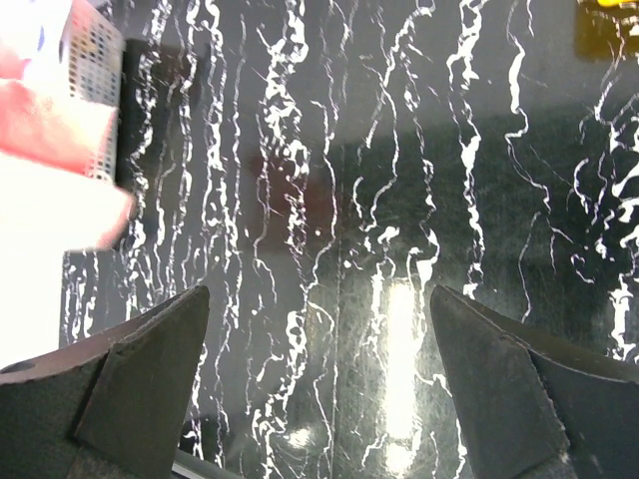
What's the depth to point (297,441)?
about 0.420 m
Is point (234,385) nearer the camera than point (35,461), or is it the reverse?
point (35,461)
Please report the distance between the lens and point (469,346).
about 0.111 m
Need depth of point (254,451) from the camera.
about 0.451 m
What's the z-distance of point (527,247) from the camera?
about 0.311 m
